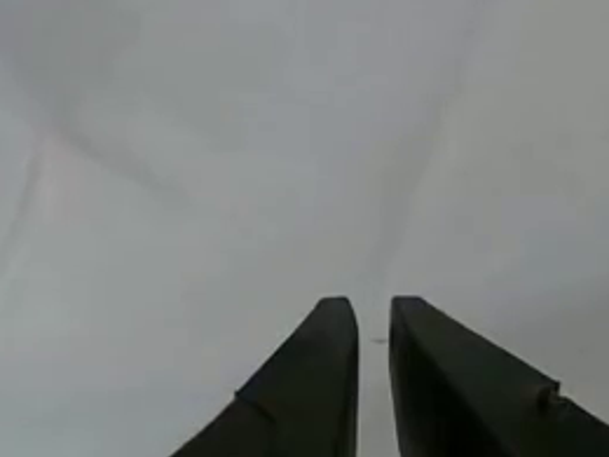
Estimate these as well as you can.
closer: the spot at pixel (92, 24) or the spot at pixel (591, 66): the spot at pixel (591, 66)
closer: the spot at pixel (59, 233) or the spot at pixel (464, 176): the spot at pixel (464, 176)
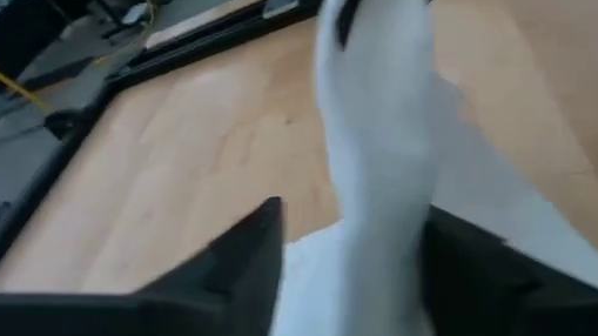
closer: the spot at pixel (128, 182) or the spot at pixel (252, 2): the spot at pixel (128, 182)
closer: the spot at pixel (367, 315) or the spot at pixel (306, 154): the spot at pixel (367, 315)
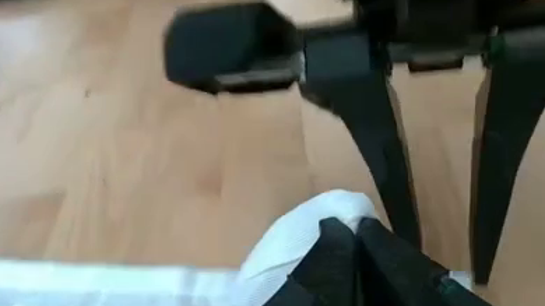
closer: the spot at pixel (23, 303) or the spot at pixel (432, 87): the spot at pixel (23, 303)
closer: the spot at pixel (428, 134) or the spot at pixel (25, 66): the spot at pixel (428, 134)
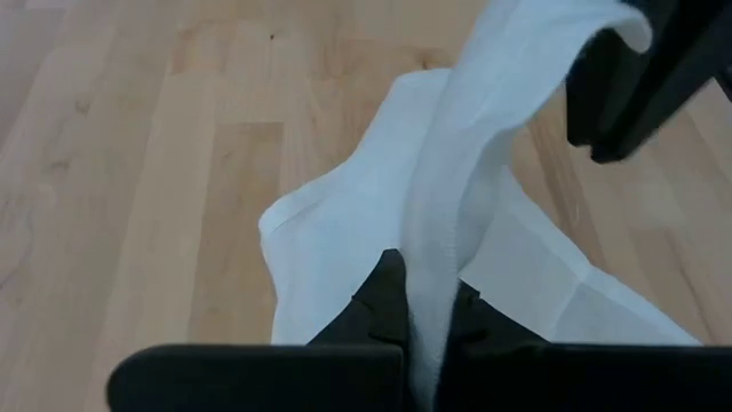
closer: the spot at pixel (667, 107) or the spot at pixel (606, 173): the spot at pixel (667, 107)
